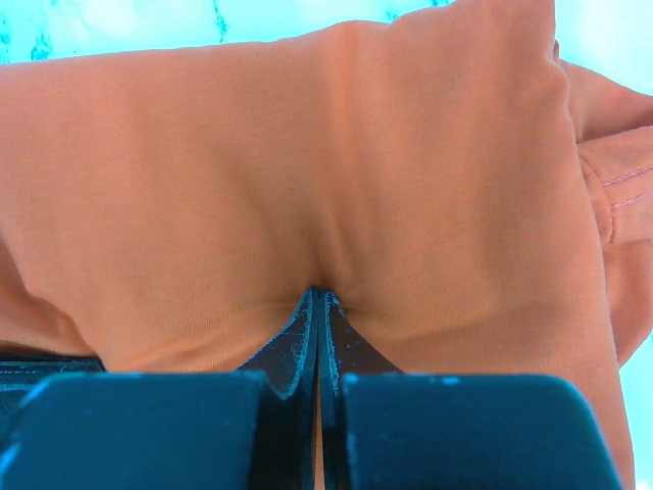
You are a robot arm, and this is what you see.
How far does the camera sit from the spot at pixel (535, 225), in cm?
about 12.6 cm

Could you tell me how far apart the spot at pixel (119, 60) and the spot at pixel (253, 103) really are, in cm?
about 4.6 cm

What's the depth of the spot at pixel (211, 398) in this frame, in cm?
about 3.3 cm

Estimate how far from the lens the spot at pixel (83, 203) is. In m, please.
about 0.130 m

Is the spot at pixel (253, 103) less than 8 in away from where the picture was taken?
yes

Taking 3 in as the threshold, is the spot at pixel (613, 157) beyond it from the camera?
yes

